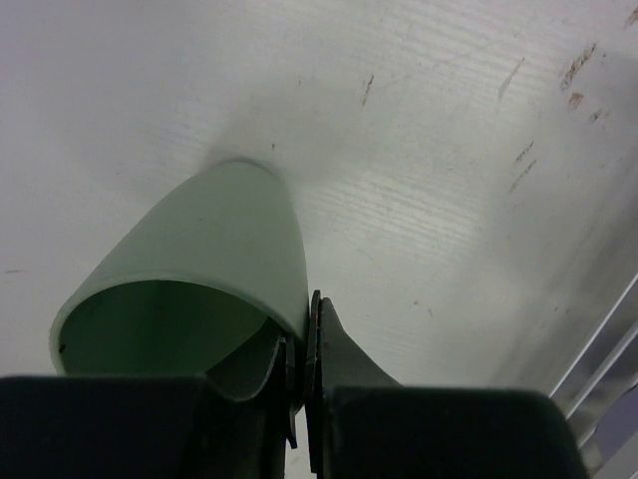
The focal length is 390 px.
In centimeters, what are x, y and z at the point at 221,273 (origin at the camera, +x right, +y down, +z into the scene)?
(-2.6, 0.8, 9.7)

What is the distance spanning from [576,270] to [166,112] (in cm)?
23.5

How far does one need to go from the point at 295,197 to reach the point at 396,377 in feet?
0.495

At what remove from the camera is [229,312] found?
5.91 inches

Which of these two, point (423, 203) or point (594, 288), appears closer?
point (423, 203)

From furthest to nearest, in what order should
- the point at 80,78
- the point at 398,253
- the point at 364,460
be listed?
the point at 398,253, the point at 80,78, the point at 364,460

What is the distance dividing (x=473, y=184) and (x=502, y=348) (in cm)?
12.2

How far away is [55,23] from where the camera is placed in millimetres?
161

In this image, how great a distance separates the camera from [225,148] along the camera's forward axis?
187 mm

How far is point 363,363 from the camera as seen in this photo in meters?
0.080

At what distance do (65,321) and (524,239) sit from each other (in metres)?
0.211

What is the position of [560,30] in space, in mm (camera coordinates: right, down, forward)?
(99, -89, 162)

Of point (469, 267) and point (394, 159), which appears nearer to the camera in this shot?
point (394, 159)

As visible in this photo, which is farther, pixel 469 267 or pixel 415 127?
pixel 469 267

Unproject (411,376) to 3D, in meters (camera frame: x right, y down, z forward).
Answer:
(0.060, 0.093, 0.269)

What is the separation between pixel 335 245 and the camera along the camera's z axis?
0.707 ft

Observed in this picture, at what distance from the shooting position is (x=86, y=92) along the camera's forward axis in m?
0.175

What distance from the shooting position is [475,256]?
0.218 metres

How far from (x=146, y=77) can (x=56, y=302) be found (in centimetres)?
15.8

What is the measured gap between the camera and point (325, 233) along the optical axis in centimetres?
21.1

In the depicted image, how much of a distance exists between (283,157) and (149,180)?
2.76 inches

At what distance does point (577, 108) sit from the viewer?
0.177m

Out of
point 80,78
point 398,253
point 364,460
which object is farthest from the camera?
point 398,253
